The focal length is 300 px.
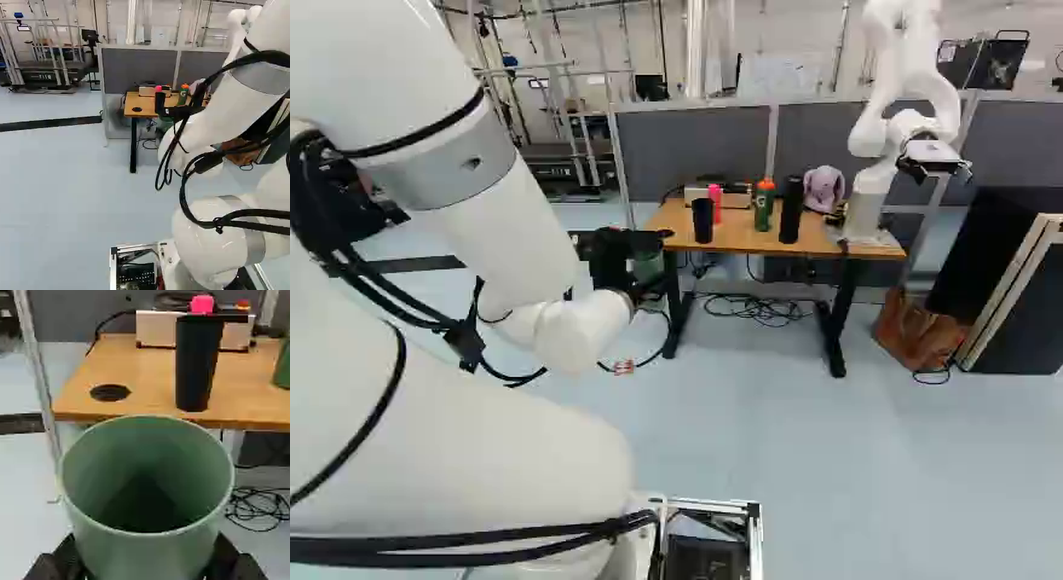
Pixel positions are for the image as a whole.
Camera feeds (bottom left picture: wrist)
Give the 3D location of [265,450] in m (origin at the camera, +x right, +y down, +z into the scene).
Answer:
(0.542, 0.076, 1.374)

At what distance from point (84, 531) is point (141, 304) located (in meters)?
1.013

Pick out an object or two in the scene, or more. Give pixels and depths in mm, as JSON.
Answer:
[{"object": "small box", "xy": [155, 328], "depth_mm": 966}, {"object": "black cup", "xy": [197, 363], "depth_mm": 583}, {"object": "wooden table", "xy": [256, 404], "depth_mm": 672}]

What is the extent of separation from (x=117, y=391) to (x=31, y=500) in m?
0.920

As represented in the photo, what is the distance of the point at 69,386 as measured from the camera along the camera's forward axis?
0.751 meters

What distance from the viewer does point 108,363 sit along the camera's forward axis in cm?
89.1

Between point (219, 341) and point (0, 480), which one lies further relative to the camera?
point (0, 480)

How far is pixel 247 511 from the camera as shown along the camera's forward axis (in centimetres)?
129.9

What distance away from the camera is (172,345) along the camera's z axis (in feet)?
3.232

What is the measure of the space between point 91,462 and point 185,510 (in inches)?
2.60

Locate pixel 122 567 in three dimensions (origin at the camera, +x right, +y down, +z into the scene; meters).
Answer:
(-0.010, 0.056, 0.121)

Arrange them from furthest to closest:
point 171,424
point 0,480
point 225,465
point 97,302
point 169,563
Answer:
1. point 0,480
2. point 97,302
3. point 171,424
4. point 225,465
5. point 169,563

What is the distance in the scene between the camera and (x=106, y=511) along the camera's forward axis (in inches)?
7.13

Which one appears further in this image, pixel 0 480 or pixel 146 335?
pixel 0 480

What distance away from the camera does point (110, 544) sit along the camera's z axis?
11.5cm

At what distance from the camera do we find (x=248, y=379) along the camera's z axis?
795mm

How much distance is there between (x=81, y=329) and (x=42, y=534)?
820mm

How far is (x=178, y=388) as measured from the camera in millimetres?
630
